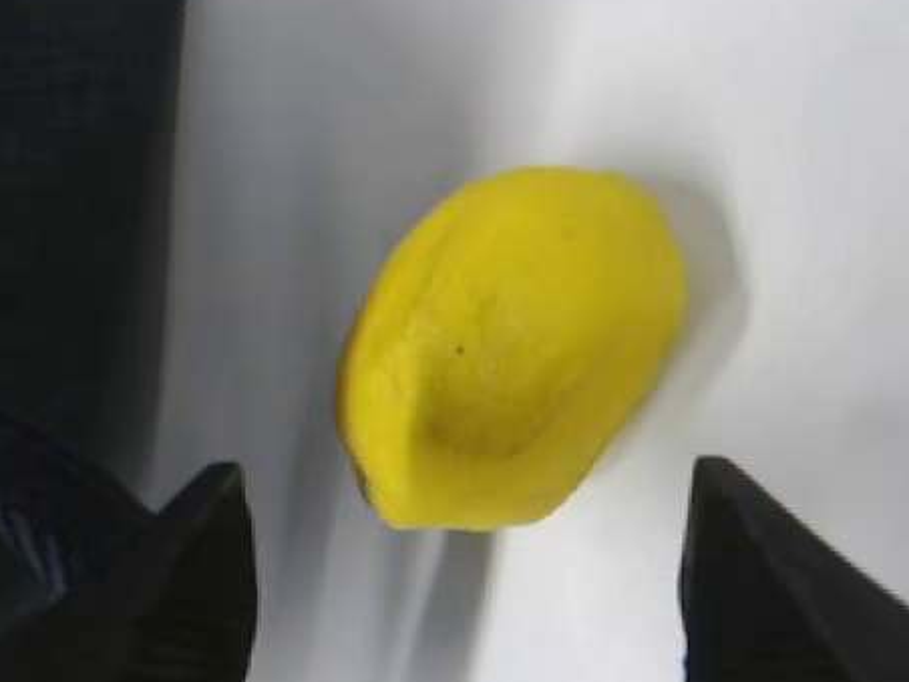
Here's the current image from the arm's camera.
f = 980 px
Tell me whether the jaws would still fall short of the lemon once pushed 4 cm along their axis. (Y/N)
N
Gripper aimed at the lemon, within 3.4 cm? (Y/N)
Y
